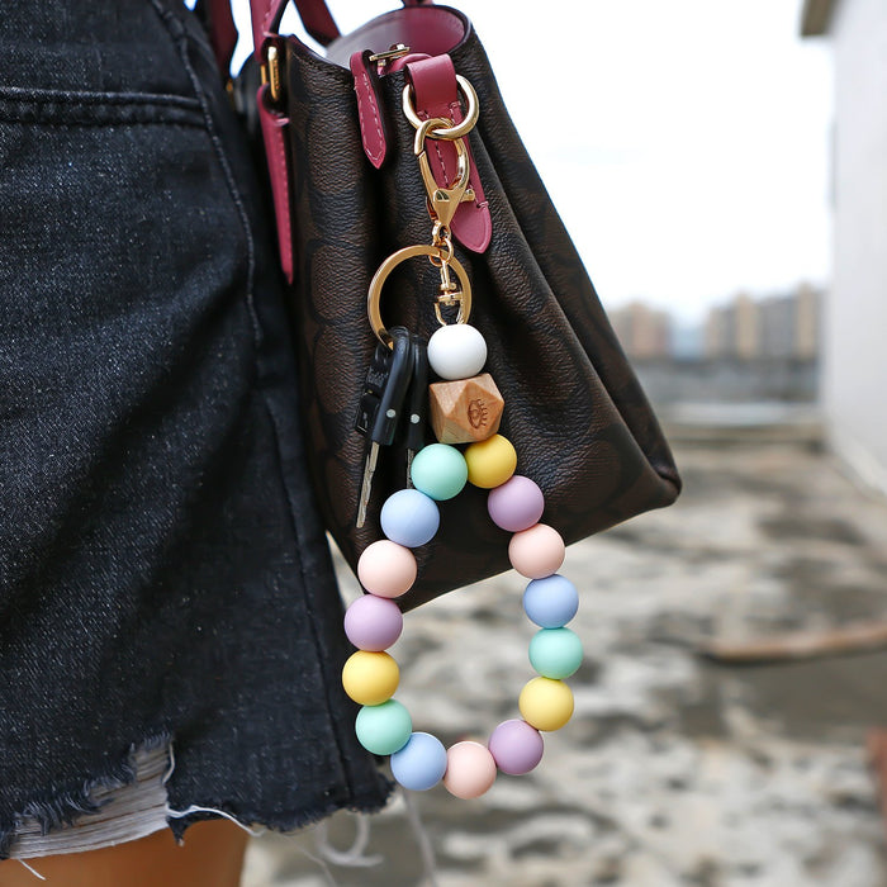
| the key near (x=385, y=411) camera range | 40.1cm |
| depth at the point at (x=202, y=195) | 42.9cm |
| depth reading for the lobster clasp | 40.1cm |
